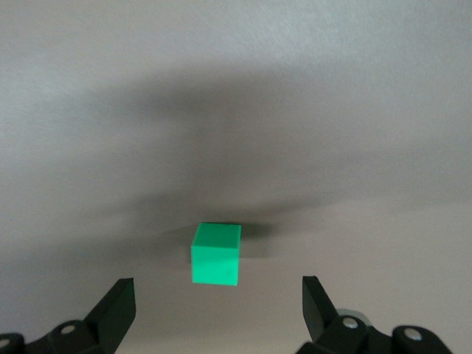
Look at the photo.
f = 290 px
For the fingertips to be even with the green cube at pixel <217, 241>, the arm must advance 6cm.
